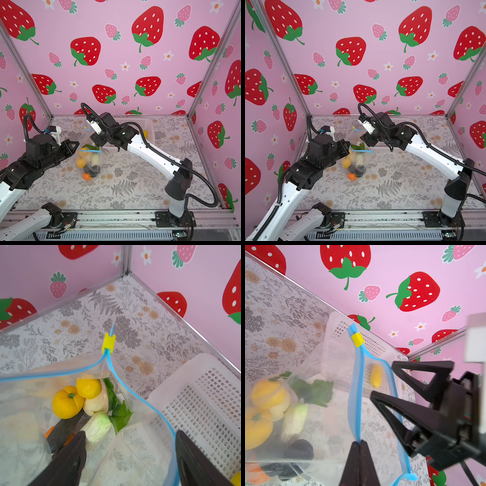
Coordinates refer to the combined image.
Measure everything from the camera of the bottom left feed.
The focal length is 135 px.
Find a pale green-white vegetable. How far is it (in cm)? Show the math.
Pixel: (98, 426)
Opposite edges: (86, 423), (103, 437)
Size in the image = sqrt((103 - 86)**2 + (437 - 423)**2) = 22 px
Real size ~ 4.7 cm
Distance = focal length * real size / size in the image = 135 * 4.7 / 22 = 28.8 cm
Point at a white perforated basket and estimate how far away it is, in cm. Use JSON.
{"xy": [232, 411], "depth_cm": 37.5}
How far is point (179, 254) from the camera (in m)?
0.450
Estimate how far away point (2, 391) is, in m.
0.370
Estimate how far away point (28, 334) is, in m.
0.449
